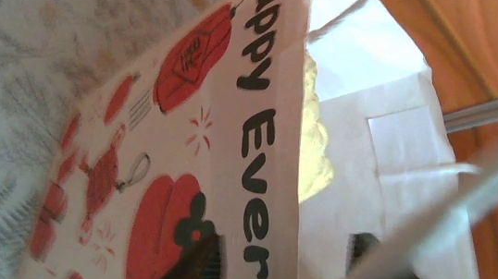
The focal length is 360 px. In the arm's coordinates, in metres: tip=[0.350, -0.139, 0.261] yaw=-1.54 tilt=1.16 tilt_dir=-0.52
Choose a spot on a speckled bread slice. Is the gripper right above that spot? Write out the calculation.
Speckled bread slice: pixel (316, 173)
Spot straight below the gripper: (263, 251)
Gap right in the image ≈ 0.078 m
Gap up in the image ≈ 0.049 m
Image right, in the arm's axes = (cos(yaw), sin(yaw)) = (cos(-1.54), sin(-1.54)) = (0.031, -1.000)
Image up, in the arm's axes = (-sin(yaw), cos(yaw)) = (1.000, 0.031)
Move = gap right × image right + gap up × image up = 0.078 × (0.031, -1.000) + 0.049 × (1.000, 0.031) = (0.051, -0.076) m
Target = tip + move = (0.350, -0.139) + (0.051, -0.076) = (0.401, -0.215) m
Length of the move = √(0.051² + (-0.076)²) = 0.092 m
Lined up (within 0.02 m)? 0.092 ≥ 0.02, so no
